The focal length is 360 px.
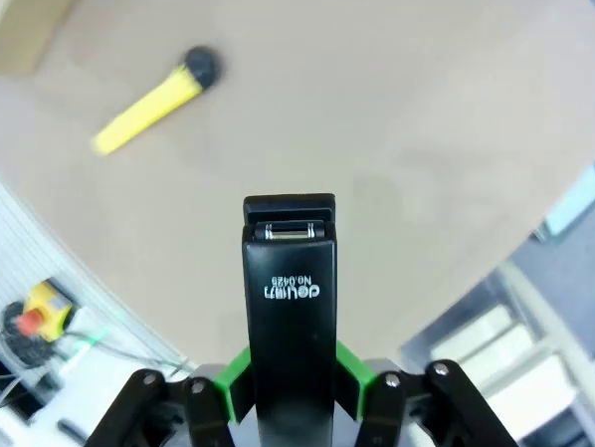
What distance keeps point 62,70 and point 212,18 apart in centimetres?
17.3

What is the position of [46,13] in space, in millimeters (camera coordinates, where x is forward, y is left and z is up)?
(250, 247, 212)

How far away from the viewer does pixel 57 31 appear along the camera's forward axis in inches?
11.01

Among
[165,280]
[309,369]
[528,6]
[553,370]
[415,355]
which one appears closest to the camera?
[309,369]

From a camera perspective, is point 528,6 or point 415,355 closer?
point 528,6

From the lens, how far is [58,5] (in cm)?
25.6

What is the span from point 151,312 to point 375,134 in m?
0.292

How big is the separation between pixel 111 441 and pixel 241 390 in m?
0.047

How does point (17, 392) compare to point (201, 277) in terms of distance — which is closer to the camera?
point (201, 277)

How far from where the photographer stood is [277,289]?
10.5 centimetres

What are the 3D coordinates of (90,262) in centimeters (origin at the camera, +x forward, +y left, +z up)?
(35.7, 23.3, -4.2)

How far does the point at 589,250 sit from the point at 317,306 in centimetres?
151.1

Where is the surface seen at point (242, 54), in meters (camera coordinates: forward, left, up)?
(0.277, 0.045, 0.142)

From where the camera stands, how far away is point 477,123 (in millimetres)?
274

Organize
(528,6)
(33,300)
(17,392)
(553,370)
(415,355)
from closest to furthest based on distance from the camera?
(528,6)
(33,300)
(553,370)
(17,392)
(415,355)

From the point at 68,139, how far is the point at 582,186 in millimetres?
1031

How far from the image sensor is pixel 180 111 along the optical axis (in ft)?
0.975

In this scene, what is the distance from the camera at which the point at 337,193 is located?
12.08 inches

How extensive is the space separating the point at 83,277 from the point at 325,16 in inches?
20.75

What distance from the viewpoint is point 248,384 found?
11.6cm

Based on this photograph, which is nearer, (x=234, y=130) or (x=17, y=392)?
(x=234, y=130)

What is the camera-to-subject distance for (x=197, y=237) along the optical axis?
1.091 ft

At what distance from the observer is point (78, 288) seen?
1.733ft
